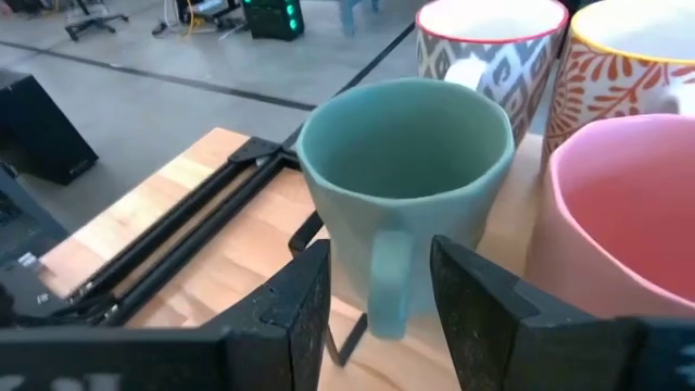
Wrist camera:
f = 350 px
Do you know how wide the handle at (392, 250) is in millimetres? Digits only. 12
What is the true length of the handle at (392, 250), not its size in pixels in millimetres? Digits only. 37
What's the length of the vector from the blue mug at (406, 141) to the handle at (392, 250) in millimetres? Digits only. 73
